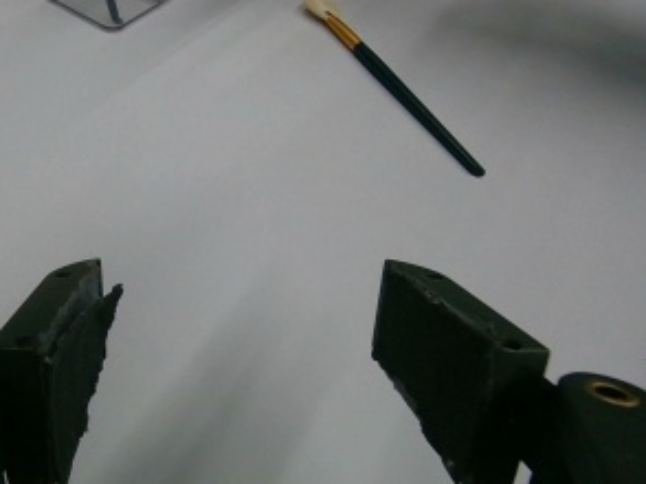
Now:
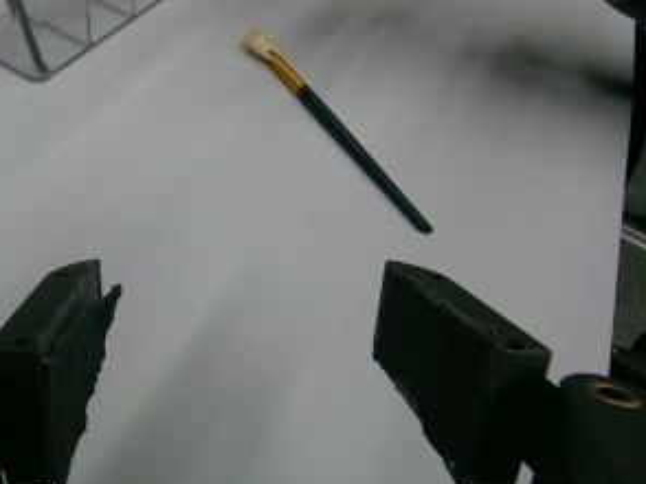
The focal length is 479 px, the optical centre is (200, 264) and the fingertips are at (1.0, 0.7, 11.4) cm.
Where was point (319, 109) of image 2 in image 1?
[374, 64]
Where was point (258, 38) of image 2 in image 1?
[316, 1]
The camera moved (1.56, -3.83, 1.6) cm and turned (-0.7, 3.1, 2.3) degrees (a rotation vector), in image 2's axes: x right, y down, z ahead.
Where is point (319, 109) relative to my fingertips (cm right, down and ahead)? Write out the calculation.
In image 1: (374, 64)
Lens distortion: small
Corrected for the turn = (374, 64) rotated by (0.7, -3.1, -2.3) degrees = (338, 54)
Parallax in y = 54 - 109 = -55 px
Pixels from centre = 54 - 264 = -210 px
Depth = (focal length * move down - pixels from centre * move ahead) / parallax = (479 * (-3.83) - (-210) * 1.6) / (-55) = (-1834.57 - (-336)) / (-55) = -1498.57 / (-55) = 27.2 cm
Right of the camera = (x - centre x) * depth / focal length = (319 - 200) * 27.2 / 479 = 6.8 cm
Down from the camera = (y - centre y) * depth / focal length = (109 - 264) * 27.2 / 479 = -8.8 cm
From the fingertips = (right, down, depth) - fingertips = (6.8, -8.8, 27.2) - (1.0, 0.7, 11.4) = (5.8, -9.5, 15.8) cm
Between the fingers? no
